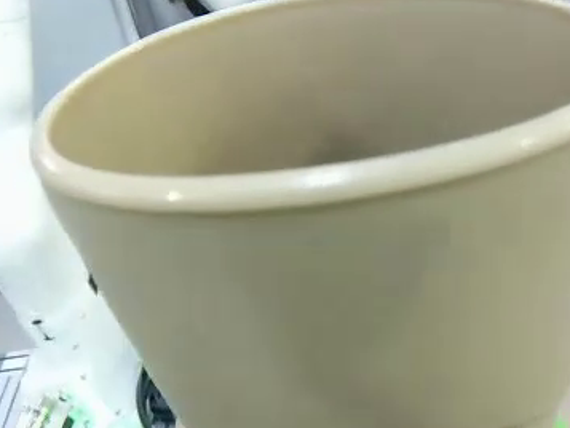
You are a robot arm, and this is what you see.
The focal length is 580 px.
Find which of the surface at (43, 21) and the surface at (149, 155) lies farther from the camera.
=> surface at (43, 21)
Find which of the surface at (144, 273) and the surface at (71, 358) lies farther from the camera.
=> surface at (71, 358)
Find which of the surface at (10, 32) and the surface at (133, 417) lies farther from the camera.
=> surface at (133, 417)
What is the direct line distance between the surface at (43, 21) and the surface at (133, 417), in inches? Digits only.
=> 141.8
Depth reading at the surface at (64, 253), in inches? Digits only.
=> 25.0
